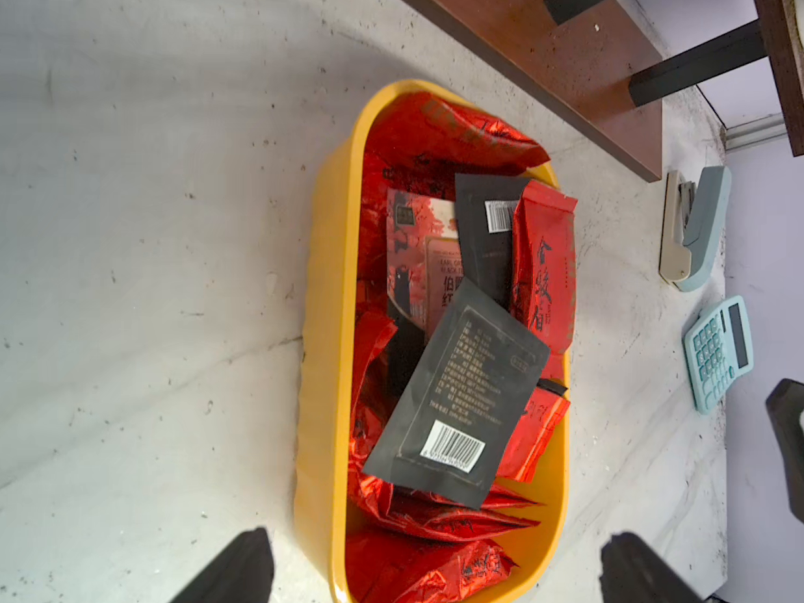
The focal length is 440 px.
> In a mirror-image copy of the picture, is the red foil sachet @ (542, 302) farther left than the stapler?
no
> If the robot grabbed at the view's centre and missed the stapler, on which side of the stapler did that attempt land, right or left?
left
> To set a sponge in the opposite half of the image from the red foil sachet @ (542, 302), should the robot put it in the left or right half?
left
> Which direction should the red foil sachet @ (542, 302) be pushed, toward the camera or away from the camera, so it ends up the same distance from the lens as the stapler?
away from the camera
